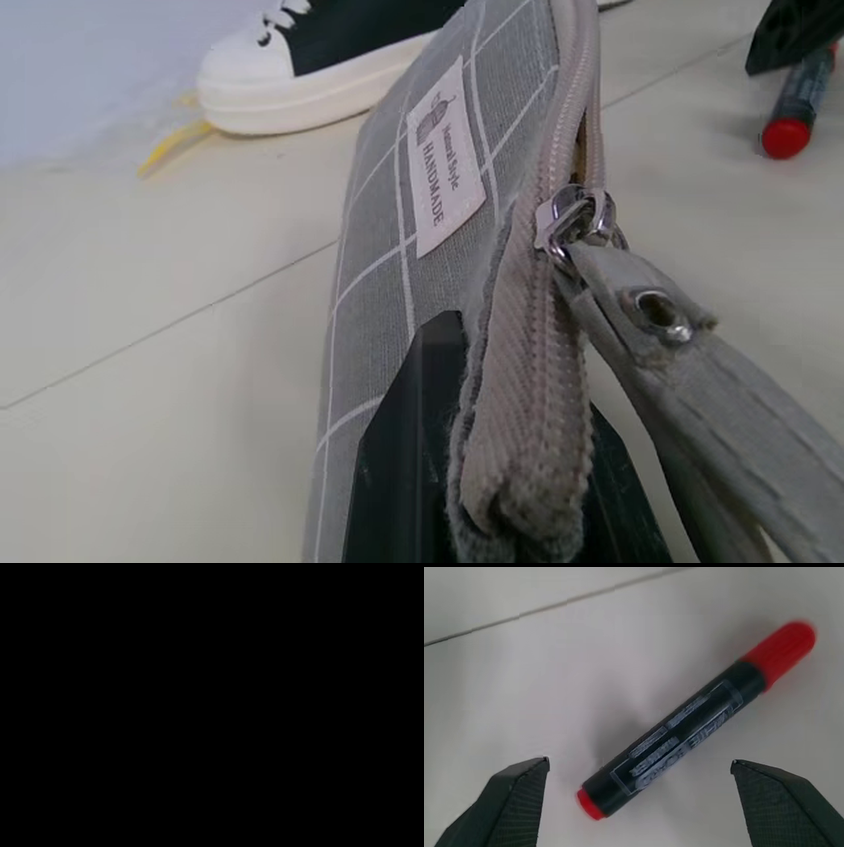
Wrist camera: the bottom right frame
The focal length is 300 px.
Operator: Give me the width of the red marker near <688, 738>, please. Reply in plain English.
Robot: Looks like 17 mm.
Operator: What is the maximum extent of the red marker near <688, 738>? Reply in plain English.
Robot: around 121 mm
